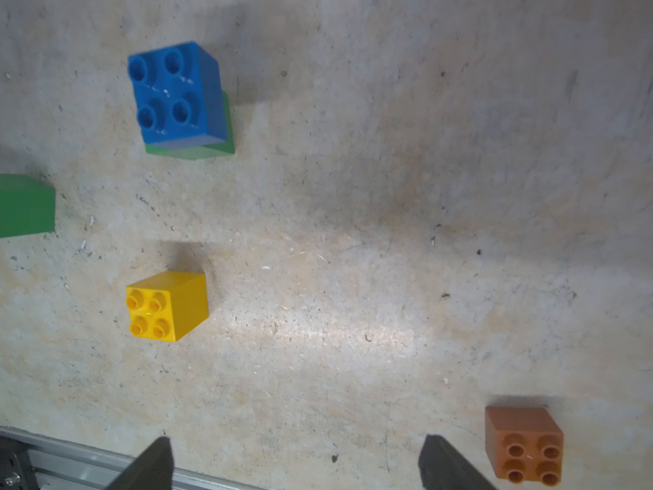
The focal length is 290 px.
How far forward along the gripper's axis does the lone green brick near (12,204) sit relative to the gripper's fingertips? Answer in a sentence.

To be level with the lone green brick near (12,204), the gripper must still advance 135 millimeters.

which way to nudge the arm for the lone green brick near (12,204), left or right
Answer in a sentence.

Relative to the end effector, the lone green brick near (12,204) falls on the left.

